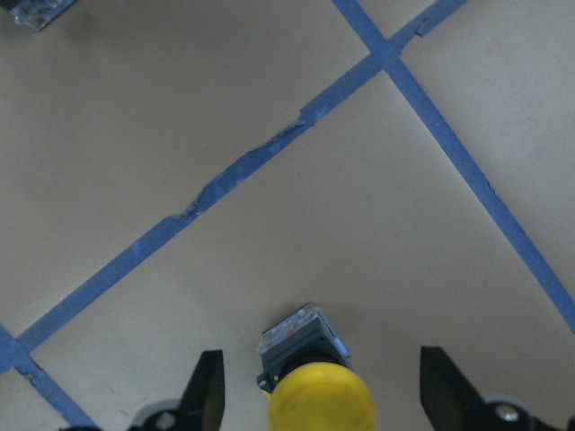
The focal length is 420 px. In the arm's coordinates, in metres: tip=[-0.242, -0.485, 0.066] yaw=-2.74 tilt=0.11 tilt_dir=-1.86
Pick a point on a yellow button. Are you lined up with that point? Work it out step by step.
Yellow button: pixel (322, 397)
Spot straight below the gripper: (320, 365)
Error right in the image ≈ -0.001 m
Error up in the image ≈ -0.005 m
Image right, in the arm's axes = (cos(yaw), sin(yaw)) = (cos(-2.74), sin(-2.74)) = (-0.920, -0.391)
Image up, in the arm's axes = (-sin(yaw), cos(yaw)) = (0.391, -0.920)
Move = error right · image right + error up · image up = -0.001 · (-0.920, -0.391) + (-0.005) · (0.391, -0.920) = (-0.001, 0.005) m
New position = tip + move = (-0.242, -0.485) + (-0.001, 0.005) = (-0.243, -0.480) m
Distance to move = √((-0.001)² + 0.005²) = 0.005 m
Lined up (within 0.02 m)? 0.005 < 0.02, so yes
